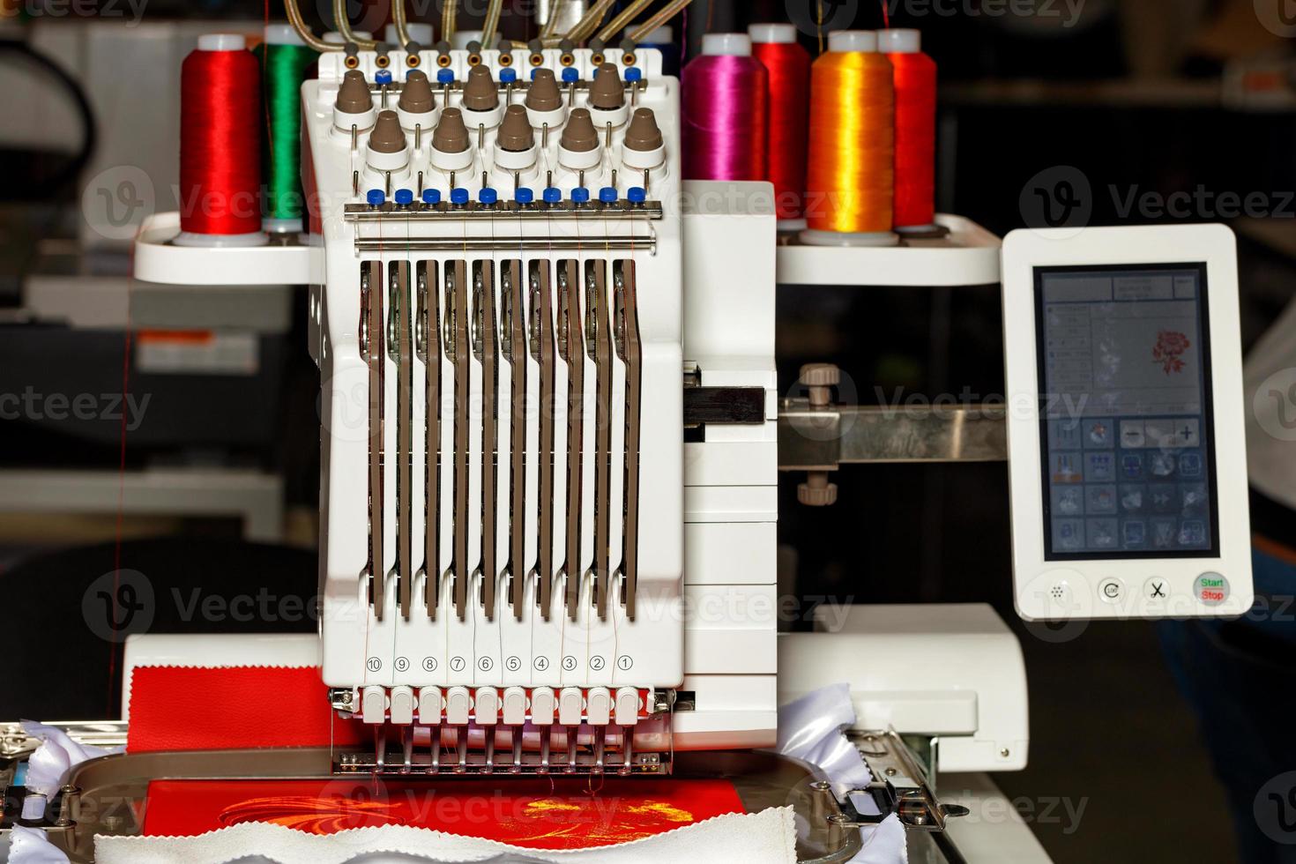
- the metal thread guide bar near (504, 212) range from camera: 107.3 cm
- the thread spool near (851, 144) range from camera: 130.3 cm
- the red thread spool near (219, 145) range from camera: 128.4 cm
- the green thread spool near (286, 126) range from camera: 131.0 cm
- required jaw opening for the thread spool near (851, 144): 4.7 cm
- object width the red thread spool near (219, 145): 4.3 cm
